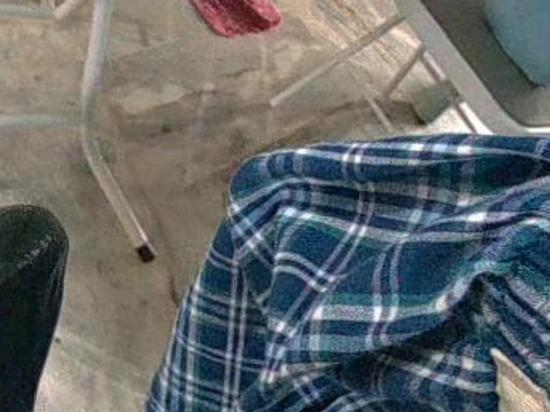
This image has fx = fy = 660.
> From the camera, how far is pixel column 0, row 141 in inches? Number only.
39.3
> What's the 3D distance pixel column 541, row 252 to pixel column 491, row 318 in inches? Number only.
0.5
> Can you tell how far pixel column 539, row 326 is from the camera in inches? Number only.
3.4
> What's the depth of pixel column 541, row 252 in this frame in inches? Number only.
3.8
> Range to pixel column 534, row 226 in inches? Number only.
4.1
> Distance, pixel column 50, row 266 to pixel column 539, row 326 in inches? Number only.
2.6
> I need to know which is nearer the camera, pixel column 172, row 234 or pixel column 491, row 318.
pixel column 491, row 318
